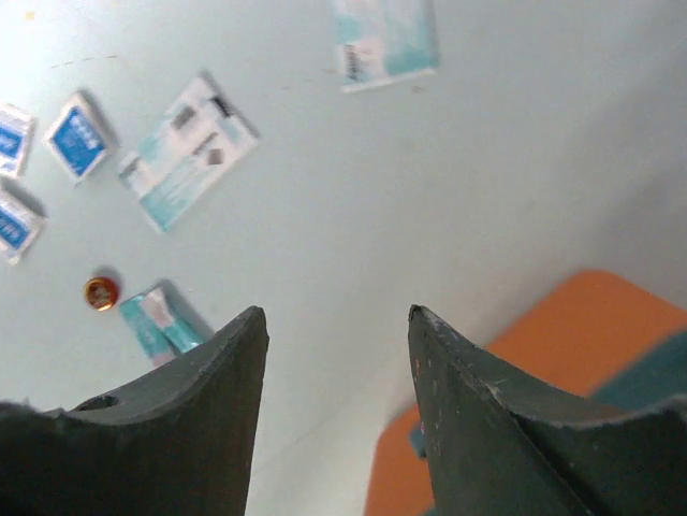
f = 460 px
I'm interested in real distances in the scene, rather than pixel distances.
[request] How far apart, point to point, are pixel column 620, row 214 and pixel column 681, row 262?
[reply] 49 mm
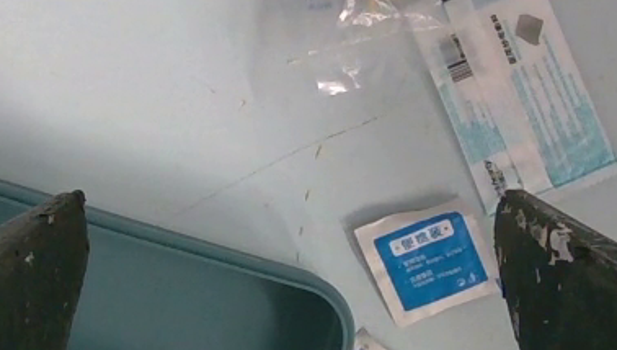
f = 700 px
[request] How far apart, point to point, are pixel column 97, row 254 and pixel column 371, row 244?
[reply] 116 mm
